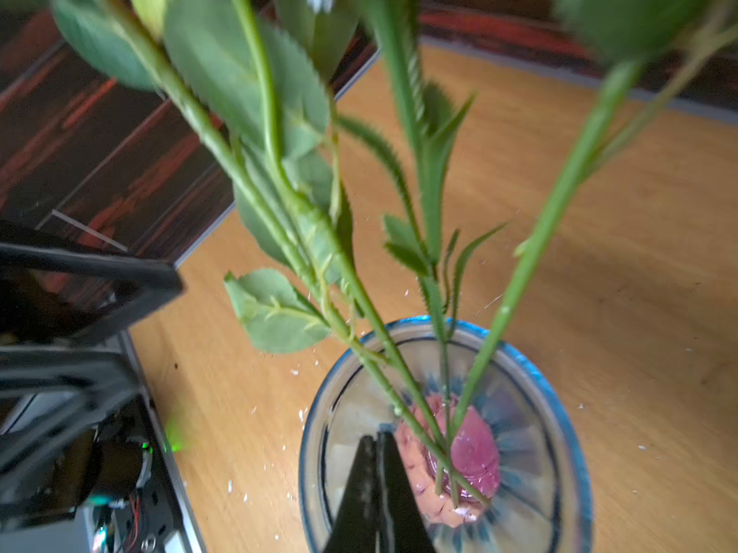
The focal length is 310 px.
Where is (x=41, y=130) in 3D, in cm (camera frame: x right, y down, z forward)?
(-43.6, -18.1, 40.8)

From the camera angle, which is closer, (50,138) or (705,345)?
(705,345)

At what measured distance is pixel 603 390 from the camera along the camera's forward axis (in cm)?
27.8

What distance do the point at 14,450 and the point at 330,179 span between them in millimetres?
127

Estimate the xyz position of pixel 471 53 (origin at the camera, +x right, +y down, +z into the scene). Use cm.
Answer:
(17.3, -35.0, 51.9)

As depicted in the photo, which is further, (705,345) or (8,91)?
(8,91)

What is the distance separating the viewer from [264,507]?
0.336m

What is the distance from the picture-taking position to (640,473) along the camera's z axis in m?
0.249

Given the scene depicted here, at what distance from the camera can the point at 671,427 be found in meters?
0.253

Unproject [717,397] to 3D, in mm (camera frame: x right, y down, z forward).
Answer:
(281, 92, 251)

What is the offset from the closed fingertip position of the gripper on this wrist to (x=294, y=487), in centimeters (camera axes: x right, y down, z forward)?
(-8.0, 16.2, 23.9)

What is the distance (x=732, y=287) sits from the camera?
0.905 ft

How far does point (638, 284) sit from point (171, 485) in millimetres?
562

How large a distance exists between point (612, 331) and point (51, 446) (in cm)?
38.5

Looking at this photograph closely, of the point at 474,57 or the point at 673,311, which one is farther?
the point at 474,57

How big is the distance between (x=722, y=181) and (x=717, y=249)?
2.96 inches

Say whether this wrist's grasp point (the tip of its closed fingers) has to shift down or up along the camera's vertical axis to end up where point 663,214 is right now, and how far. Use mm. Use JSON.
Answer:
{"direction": "up", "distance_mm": 110}

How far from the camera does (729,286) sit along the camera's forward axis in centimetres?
27.6

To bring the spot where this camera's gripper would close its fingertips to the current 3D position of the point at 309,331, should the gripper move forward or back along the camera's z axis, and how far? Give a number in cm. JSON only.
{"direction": "forward", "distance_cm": 2.2}

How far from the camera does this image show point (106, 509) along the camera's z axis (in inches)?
15.22

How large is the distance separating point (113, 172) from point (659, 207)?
727 mm

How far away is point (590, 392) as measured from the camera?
28.0 centimetres

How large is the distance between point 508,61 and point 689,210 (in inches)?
12.69

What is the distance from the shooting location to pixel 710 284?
282 millimetres

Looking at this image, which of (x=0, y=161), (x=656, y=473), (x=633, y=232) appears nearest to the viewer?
(x=656, y=473)

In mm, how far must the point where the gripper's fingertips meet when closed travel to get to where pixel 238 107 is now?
101

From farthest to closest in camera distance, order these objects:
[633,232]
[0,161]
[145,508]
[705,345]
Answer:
[0,161]
[145,508]
[633,232]
[705,345]
